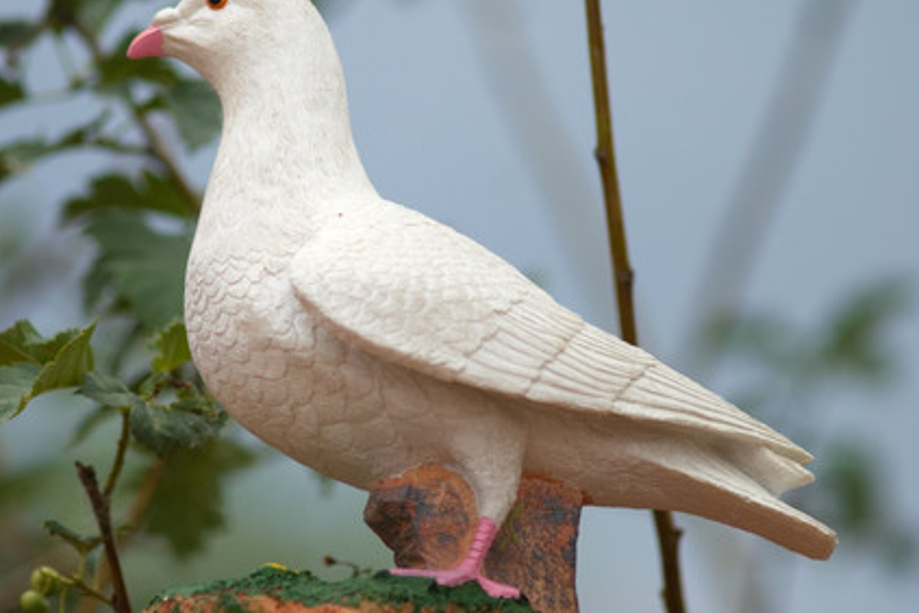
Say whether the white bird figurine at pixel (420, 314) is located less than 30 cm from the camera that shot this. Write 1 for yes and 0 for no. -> 0
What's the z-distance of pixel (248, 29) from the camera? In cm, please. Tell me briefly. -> That's 80.4 cm.
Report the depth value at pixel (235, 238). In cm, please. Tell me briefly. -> Roughly 76.4 cm from the viewpoint.
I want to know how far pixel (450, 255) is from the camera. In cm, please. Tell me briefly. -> Looks like 75.7 cm.
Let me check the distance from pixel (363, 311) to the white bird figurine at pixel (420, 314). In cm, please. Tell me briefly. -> I get 1.9 cm.
